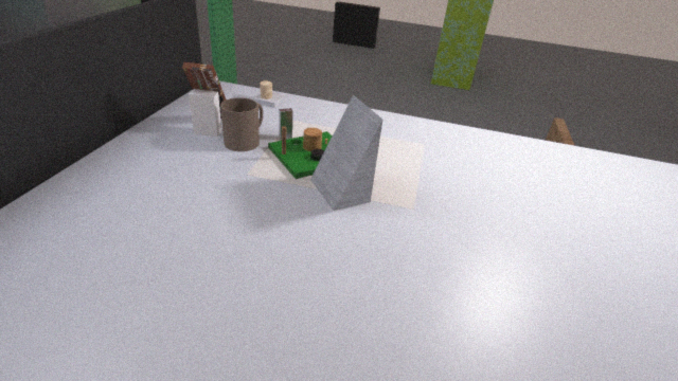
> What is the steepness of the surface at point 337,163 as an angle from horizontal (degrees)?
66
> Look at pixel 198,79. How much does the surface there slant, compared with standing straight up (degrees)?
32
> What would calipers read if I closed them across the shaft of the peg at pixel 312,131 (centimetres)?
4.6
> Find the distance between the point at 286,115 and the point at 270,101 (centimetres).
22.3
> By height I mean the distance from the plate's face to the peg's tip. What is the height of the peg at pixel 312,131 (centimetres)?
4.3
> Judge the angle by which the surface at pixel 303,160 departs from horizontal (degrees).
0
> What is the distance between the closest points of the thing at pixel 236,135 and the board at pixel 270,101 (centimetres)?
16.5
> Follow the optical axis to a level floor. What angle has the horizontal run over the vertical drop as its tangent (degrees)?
55
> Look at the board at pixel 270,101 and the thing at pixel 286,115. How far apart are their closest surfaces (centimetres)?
18.5
